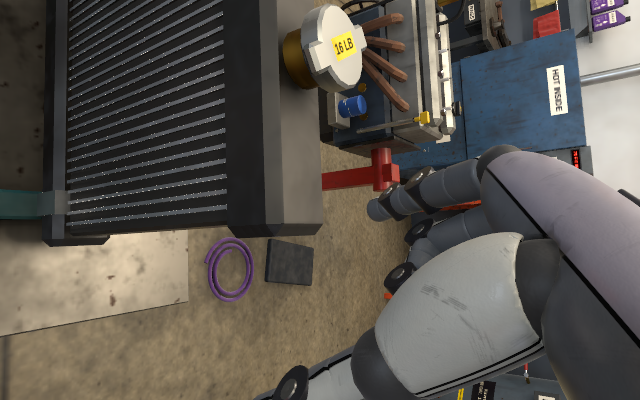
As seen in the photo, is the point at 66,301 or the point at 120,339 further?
the point at 120,339

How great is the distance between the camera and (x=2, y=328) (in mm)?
414

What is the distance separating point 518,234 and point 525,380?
3171 mm

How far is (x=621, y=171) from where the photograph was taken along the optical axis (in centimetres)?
287.7

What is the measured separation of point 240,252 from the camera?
6.325 ft

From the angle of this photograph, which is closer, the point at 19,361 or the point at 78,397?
the point at 19,361

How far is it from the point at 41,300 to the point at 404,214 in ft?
1.485

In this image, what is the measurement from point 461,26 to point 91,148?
12.449ft

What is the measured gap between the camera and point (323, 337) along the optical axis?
2430 millimetres

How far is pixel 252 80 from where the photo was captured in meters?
0.263

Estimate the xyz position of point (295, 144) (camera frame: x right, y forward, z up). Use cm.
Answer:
(-1.6, 26.9, 3.7)

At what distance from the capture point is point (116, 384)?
4.573 ft

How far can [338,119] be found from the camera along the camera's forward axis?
1489mm

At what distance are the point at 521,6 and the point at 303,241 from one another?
2690 millimetres

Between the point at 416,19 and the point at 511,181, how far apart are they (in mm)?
1532

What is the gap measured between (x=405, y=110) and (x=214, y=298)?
112.4cm

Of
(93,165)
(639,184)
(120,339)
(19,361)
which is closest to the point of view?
(93,165)

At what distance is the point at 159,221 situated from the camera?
0.331m

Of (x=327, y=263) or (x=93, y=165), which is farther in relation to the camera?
(x=327, y=263)

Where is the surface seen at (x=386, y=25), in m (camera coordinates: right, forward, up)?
(0.238, 1.449, 0.624)

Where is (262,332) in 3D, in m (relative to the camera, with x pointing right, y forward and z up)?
(-0.284, 2.004, -0.655)

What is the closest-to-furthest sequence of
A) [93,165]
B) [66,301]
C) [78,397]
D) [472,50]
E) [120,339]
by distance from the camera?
[93,165] → [66,301] → [78,397] → [120,339] → [472,50]

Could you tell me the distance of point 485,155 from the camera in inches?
4.63
